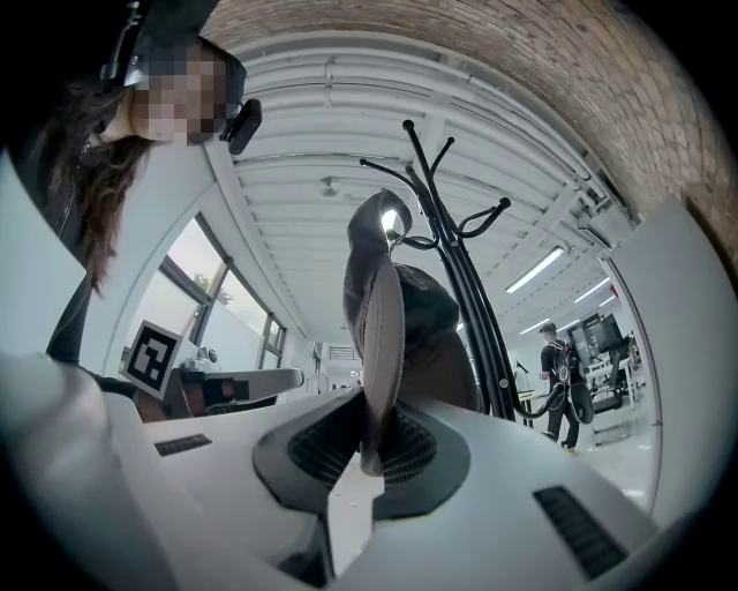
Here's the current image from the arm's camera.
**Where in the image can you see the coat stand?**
(462,277)

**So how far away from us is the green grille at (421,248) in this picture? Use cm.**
green grille not visible

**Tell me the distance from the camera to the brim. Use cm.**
9 cm

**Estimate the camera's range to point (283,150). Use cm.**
124 cm

